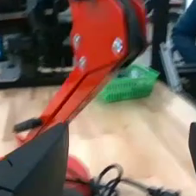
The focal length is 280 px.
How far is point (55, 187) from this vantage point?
0.088 metres

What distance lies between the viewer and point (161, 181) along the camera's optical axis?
1.241 ft

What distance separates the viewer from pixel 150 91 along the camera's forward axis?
0.669 metres

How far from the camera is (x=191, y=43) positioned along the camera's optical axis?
1269 mm

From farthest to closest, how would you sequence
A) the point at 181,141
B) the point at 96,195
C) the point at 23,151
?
the point at 181,141
the point at 96,195
the point at 23,151

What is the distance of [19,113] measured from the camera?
22.89 inches

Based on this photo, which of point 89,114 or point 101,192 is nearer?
point 101,192

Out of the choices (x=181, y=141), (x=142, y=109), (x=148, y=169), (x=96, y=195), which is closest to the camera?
(x=96, y=195)

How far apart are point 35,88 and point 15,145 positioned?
27.7 cm

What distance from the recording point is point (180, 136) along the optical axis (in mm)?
493

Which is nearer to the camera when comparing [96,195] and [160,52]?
[96,195]

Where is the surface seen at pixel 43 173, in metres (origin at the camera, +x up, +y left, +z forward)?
(-0.020, 0.014, 0.076)

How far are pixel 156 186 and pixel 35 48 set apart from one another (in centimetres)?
47.6

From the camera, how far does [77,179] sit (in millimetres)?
335

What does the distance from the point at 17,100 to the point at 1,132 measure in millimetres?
152

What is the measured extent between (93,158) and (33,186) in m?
0.367

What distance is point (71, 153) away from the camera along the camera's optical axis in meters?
0.442

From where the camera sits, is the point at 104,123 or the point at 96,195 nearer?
the point at 96,195

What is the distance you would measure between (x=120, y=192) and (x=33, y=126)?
16.6 cm

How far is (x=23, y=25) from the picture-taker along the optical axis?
0.565 meters

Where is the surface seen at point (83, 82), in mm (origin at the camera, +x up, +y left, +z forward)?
(10, 9, 172)

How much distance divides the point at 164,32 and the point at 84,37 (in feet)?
2.092

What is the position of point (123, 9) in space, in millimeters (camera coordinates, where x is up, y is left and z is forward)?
(41, -12, 127)
